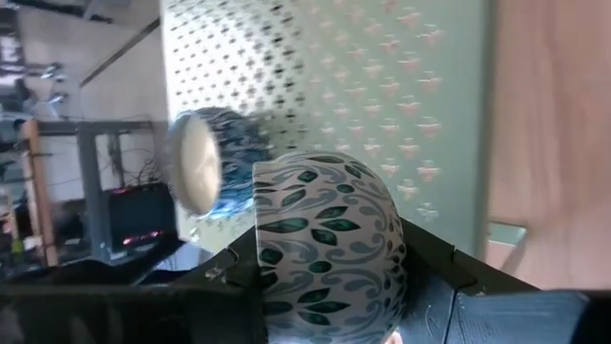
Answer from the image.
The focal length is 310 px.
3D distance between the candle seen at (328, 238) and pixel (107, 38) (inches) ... 157
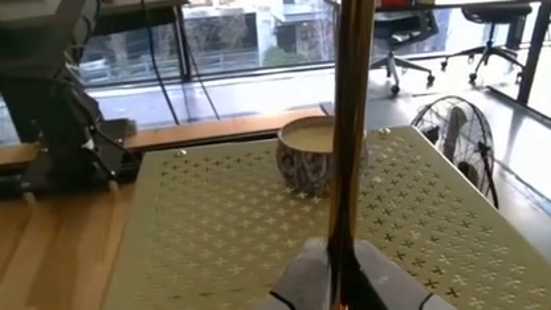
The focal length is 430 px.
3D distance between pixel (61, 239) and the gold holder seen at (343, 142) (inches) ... 20
